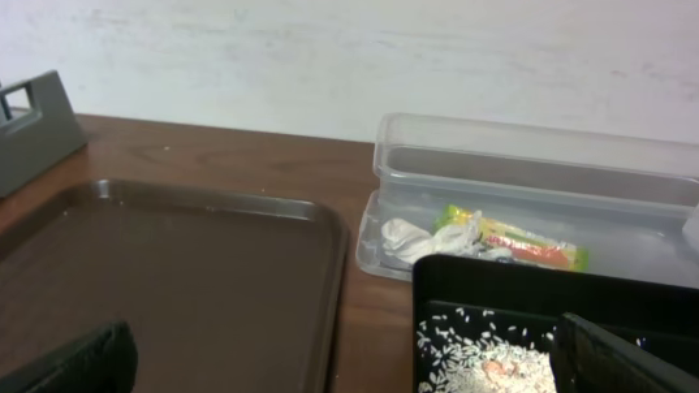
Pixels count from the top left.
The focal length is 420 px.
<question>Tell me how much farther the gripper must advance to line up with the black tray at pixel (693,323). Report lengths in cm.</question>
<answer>approx. 17.7 cm</answer>
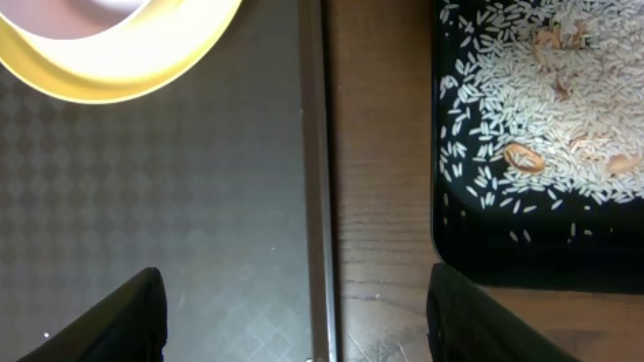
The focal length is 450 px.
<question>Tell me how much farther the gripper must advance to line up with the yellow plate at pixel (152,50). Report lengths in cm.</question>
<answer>approx. 18.7 cm</answer>
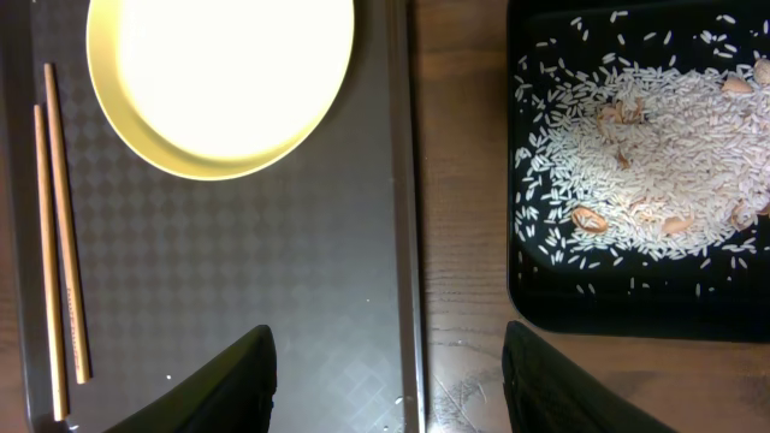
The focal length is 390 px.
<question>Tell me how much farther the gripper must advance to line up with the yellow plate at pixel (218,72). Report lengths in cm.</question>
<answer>approx. 20.5 cm</answer>
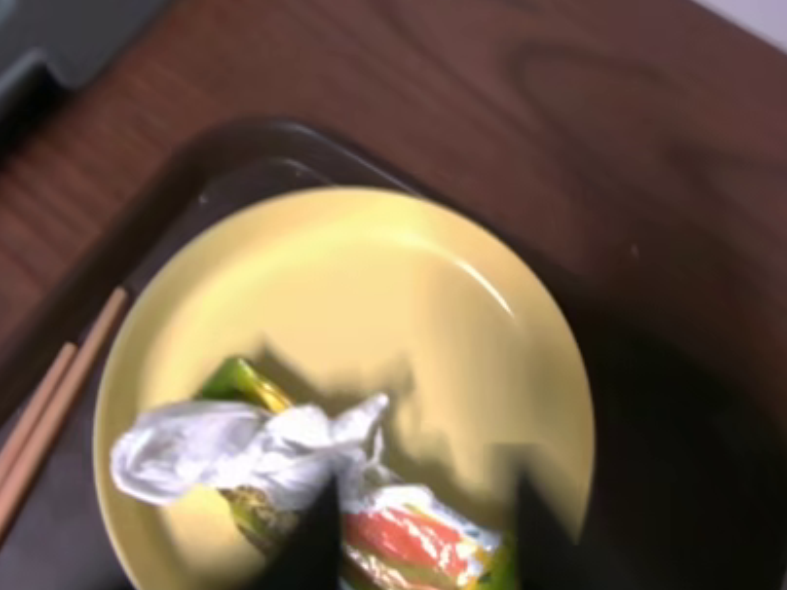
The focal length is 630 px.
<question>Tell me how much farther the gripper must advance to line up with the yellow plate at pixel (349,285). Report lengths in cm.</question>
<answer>approx. 17.2 cm</answer>
